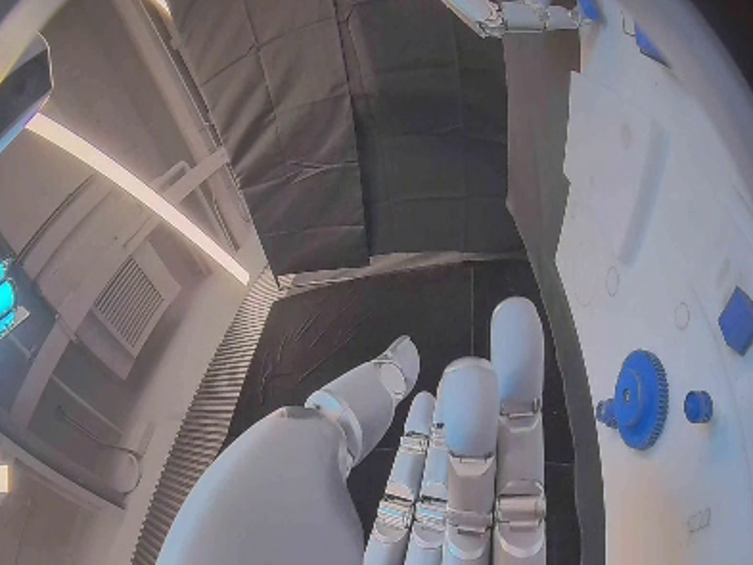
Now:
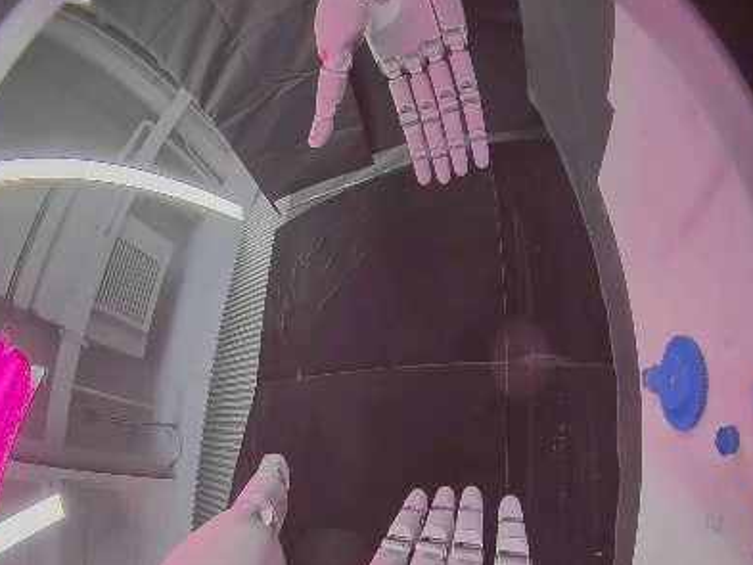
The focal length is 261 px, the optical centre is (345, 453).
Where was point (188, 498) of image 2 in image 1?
[134, 533]
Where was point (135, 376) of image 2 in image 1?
[112, 395]
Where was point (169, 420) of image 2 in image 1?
[134, 448]
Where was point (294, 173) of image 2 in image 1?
[299, 254]
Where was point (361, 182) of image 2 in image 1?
[355, 278]
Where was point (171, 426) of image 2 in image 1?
[135, 455]
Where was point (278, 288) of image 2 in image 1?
[264, 354]
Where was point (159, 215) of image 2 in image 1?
[174, 254]
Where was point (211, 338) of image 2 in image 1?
[193, 384]
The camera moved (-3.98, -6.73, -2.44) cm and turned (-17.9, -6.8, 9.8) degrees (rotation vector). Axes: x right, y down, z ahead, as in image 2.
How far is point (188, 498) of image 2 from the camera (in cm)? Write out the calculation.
In image 1: (134, 533)
Lens distortion: too large to triangulate
Estimated depth ≈ 132.7 cm
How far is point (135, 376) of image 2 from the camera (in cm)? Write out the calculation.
In image 1: (112, 395)
Lens distortion: too large to triangulate
Estimated depth ≈ 143.9 cm
